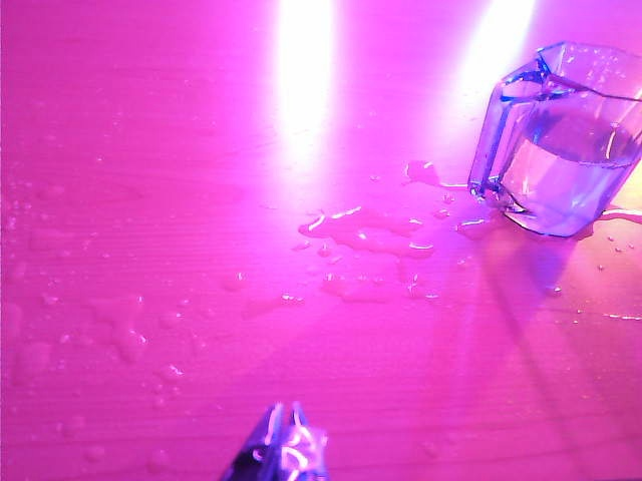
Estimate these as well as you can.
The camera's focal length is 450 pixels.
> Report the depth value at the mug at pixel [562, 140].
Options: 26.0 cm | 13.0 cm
26.0 cm
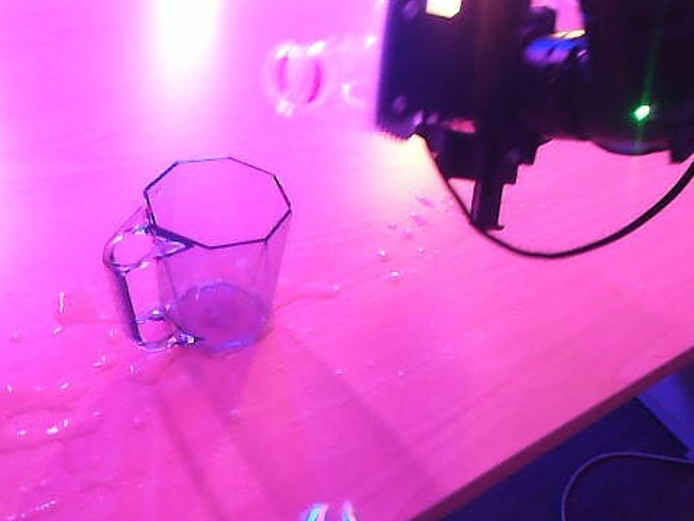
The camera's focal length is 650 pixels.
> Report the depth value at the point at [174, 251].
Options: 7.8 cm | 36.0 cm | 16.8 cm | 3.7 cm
36.0 cm
